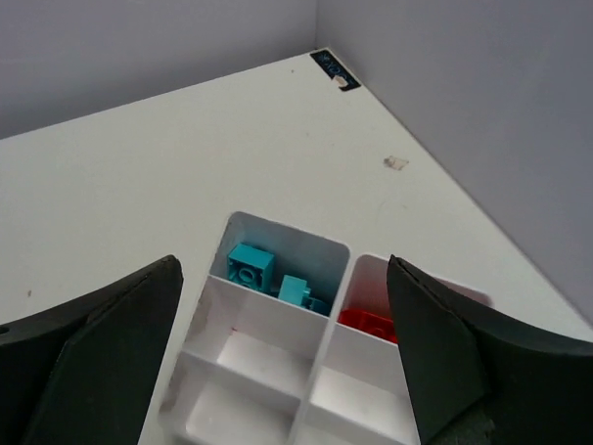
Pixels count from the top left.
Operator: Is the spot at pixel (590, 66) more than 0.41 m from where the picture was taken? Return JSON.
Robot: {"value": false}
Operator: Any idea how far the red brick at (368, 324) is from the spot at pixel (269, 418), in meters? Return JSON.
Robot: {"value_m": 0.117}
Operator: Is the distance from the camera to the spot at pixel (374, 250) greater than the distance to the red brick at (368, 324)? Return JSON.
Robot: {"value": true}
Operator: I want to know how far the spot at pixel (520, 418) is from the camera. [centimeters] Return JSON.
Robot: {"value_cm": 6.4}
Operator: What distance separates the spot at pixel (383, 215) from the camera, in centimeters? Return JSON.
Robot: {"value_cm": 45.0}
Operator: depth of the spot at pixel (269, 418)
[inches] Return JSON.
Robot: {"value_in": 12.7}
